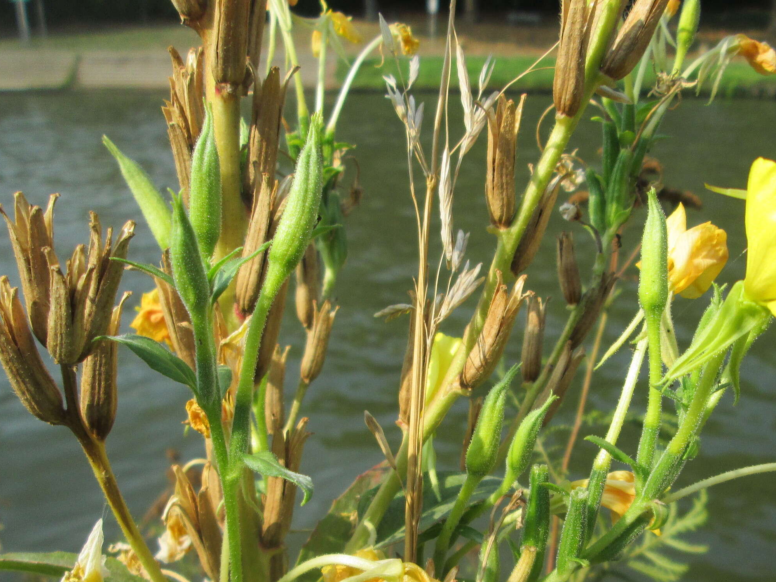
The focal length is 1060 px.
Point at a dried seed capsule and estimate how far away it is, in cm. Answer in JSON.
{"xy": [20, 353], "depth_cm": 20.3}
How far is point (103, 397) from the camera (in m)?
0.21
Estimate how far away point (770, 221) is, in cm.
20.1
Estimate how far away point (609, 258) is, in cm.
27.0
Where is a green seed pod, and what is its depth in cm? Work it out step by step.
Position in the image: (296, 214)
Edge pixels: (270, 300), (319, 116)
Size in pixels = sqrt((319 - 270)**2 + (300 - 116)**2) = 190 px
Physical size ~ 3.7 cm
Depth = focal length * physical size / size in pixels = 1060 * 3.7 / 190 = 20.6 cm
